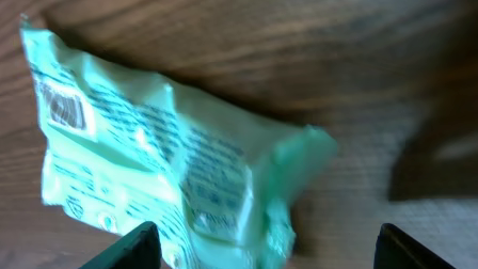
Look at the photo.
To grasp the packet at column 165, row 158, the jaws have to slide left.
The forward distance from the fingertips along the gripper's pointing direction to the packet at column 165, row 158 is 12 mm.
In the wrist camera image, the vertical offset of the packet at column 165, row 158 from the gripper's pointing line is 20 mm up.
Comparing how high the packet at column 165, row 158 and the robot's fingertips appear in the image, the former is higher.
